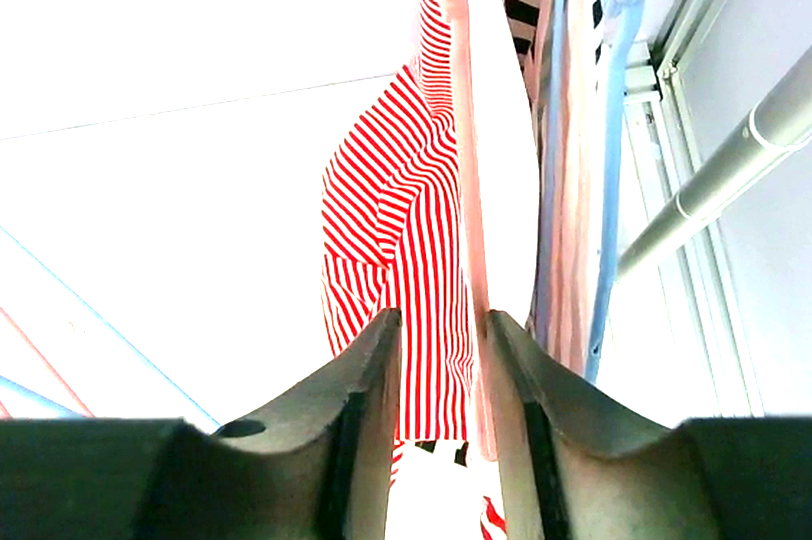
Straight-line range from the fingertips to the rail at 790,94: 12.9 cm.
